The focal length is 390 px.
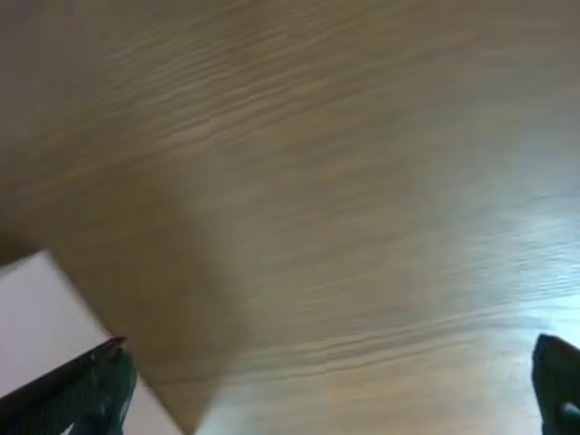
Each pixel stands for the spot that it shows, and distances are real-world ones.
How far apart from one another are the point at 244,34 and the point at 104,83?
0.082m

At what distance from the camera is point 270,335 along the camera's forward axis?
0.265 metres

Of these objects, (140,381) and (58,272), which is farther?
(140,381)

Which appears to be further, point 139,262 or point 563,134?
point 139,262

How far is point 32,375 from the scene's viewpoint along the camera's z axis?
0.735ft

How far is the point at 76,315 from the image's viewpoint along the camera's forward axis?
268 mm

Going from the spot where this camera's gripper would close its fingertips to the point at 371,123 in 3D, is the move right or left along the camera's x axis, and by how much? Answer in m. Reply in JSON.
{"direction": "right", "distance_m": 0.035}

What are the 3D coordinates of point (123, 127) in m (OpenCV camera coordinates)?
(-0.092, -0.050, 0.225)

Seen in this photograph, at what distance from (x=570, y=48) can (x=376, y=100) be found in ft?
0.304

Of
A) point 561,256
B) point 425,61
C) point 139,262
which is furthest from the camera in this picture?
point 139,262

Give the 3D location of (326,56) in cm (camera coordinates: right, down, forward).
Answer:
(1.8, -8.0, 19.2)

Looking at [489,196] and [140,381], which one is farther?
[140,381]

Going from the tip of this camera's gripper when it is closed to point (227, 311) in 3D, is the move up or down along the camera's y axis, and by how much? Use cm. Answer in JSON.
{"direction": "down", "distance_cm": 2.7}

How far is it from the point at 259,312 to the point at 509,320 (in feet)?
0.515

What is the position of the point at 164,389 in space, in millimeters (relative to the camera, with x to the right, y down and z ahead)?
(-93, 129, 301)

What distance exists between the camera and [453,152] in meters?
0.198

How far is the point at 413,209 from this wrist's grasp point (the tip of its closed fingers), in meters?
0.139

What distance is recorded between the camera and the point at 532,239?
20.8 cm

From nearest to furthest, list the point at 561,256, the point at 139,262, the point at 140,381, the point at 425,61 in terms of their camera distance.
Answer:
the point at 425,61 → the point at 561,256 → the point at 139,262 → the point at 140,381

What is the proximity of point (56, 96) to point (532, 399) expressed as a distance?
347mm

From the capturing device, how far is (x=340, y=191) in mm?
217

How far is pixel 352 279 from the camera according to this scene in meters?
0.237

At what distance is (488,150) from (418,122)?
39mm

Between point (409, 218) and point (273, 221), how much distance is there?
0.078 m

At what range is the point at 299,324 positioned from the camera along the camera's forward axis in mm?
257

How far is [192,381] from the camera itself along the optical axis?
29.3 centimetres

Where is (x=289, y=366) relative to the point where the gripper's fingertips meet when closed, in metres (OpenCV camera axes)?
(-0.008, 0.069, 0.177)
